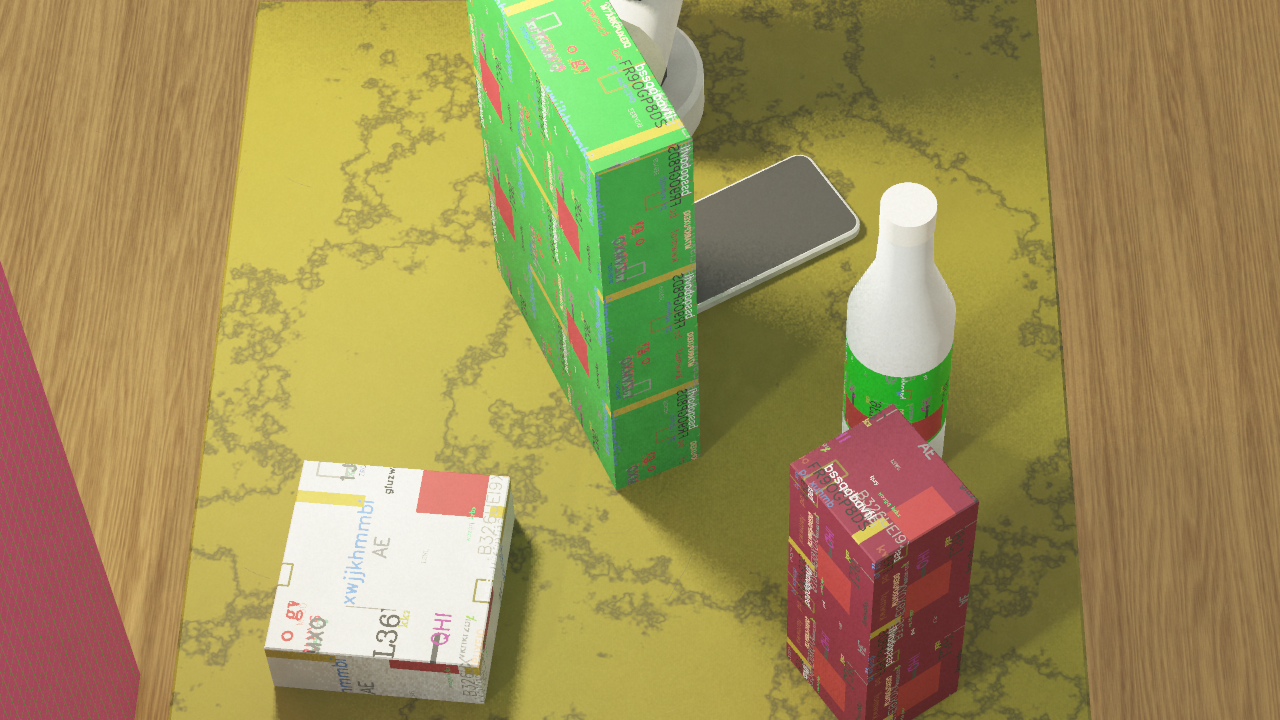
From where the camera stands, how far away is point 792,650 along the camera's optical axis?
167.3cm

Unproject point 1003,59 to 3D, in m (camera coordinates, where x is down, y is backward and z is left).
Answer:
(-0.195, -1.939, -0.236)

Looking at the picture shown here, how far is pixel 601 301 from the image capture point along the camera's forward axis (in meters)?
1.607

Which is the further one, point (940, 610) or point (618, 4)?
point (618, 4)

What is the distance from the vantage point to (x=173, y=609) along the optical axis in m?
2.801

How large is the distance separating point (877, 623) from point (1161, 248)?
154.2cm

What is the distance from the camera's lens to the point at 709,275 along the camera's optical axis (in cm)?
183.4

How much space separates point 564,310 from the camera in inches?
67.19

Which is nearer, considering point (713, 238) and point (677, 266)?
point (677, 266)

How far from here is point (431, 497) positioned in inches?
67.11

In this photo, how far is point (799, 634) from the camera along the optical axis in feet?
5.409

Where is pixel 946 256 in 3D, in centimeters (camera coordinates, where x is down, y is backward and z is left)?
(-6.4, -184.8, -18.9)

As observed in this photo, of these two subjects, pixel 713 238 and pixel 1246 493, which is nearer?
pixel 713 238

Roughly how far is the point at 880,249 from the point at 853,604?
0.194 m

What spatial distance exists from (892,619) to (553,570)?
0.252m

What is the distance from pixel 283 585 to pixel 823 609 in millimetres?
308

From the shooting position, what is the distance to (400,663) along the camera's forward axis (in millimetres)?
1647
